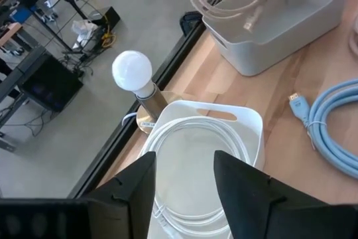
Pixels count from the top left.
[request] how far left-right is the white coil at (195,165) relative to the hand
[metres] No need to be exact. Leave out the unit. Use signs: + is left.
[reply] -0.04
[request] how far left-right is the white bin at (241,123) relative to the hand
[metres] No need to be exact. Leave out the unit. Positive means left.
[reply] -0.09
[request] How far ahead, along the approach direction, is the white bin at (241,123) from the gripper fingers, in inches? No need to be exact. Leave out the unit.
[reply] 6
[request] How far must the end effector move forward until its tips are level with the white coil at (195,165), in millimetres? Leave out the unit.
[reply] 186
